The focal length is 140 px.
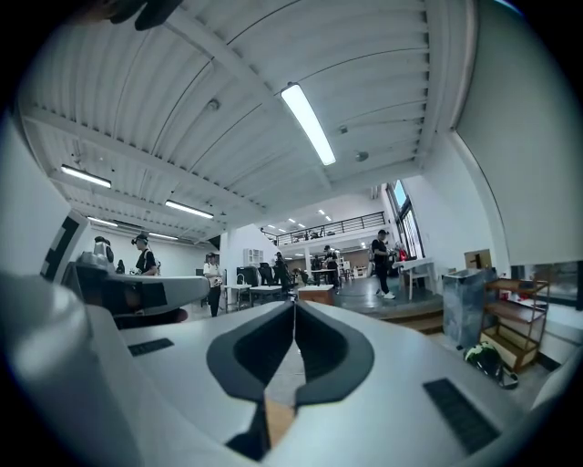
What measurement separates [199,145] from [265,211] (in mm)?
2304

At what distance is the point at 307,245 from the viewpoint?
513.8 cm

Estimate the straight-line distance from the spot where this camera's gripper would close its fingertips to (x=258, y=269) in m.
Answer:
4.334

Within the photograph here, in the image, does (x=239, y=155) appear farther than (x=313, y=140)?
Yes

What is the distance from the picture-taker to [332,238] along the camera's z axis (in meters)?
5.006

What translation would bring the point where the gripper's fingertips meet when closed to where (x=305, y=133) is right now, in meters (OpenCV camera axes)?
(0.121, -1.191, 1.224)

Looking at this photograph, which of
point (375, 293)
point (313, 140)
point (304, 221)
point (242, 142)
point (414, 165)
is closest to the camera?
point (313, 140)

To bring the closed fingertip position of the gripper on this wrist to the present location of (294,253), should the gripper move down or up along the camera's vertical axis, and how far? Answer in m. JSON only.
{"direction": "down", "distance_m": 0.616}

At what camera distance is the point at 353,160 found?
7.144ft

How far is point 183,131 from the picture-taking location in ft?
4.067

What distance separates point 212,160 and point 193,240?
457.4 centimetres

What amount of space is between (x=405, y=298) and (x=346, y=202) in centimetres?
359.1

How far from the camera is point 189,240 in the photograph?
4.955m

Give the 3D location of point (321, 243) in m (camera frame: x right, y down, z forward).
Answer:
(0.950, 0.265, 5.036)

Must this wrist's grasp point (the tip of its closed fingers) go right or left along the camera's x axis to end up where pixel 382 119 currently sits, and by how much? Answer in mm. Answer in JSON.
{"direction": "right", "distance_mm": 1173}

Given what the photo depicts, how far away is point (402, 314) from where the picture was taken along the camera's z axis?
1.683 m

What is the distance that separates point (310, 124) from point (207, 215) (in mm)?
3031

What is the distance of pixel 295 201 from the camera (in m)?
3.275

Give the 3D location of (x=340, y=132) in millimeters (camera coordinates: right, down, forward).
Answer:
(628, -1446, 1624)

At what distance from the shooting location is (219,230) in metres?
4.558

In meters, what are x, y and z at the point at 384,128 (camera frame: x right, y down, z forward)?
(1.285, -1.548, 1.477)

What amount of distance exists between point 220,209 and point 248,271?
6.487ft

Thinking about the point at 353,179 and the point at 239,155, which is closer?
the point at 239,155

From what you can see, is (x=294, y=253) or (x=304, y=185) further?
(x=294, y=253)

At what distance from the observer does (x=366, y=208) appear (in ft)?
15.282

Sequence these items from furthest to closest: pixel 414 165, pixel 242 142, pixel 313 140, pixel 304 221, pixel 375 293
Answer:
pixel 304 221 → pixel 375 293 → pixel 414 165 → pixel 242 142 → pixel 313 140

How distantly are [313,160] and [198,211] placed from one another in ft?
8.951
